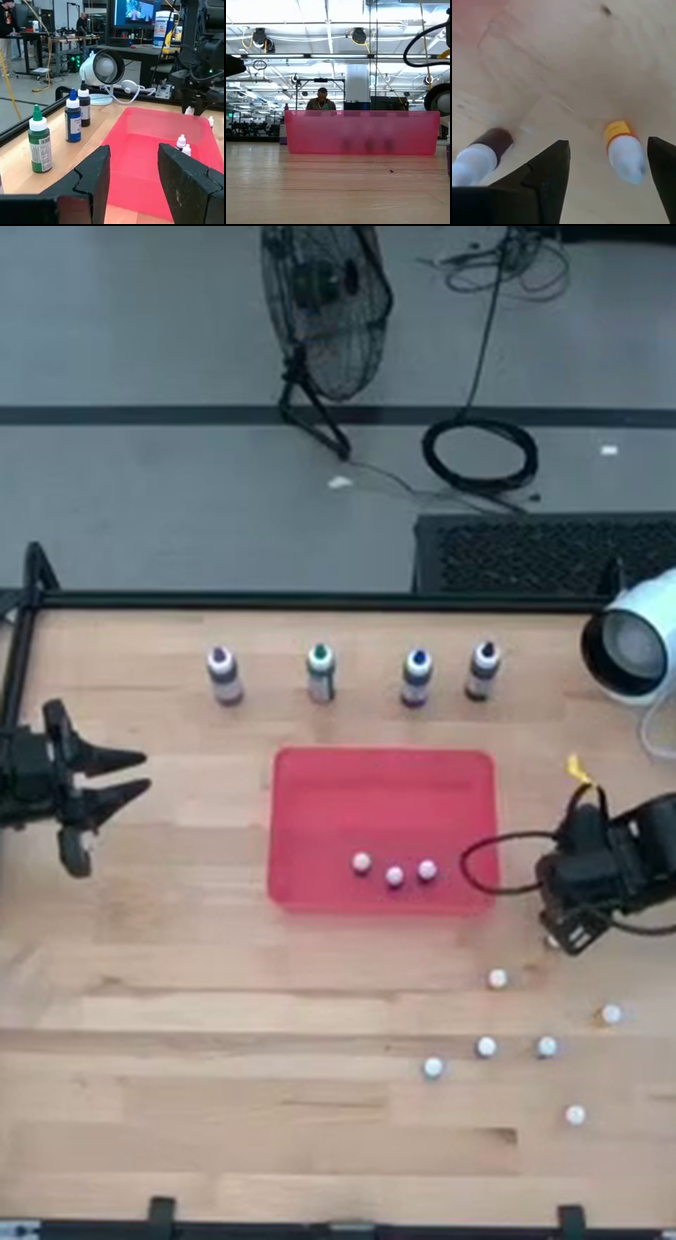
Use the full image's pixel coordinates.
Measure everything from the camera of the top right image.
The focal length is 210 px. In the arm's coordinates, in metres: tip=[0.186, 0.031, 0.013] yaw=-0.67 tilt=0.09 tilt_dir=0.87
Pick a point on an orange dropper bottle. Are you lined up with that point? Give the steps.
Orange dropper bottle: pixel (624, 152)
Spot straight below the gripper: (609, 144)
Error right in the picture ≈ 0.006 m
Error up in the picture ≈ 0.000 m
Picture right, in the arm's axes = (cos(yaw), sin(yaw)) = (cos(-0.67), sin(-0.67)) = (0.784, -0.621)
Picture up, in the arm's axes = (-sin(yaw), cos(yaw)) = (0.621, 0.784)
Move = error right × picture right + error up × picture up = 0.006 × (0.784, -0.621) + 0.000 × (0.621, 0.784) = (0.005, -0.004) m
Target = tip + move = (0.186, 0.031) + (0.005, -0.004) = (0.191, 0.027) m
Distance to move = √(0.005² + (-0.004)²) = 0.006 m
Lined up (within 0.02 m)? 0.006 < 0.02, so yes
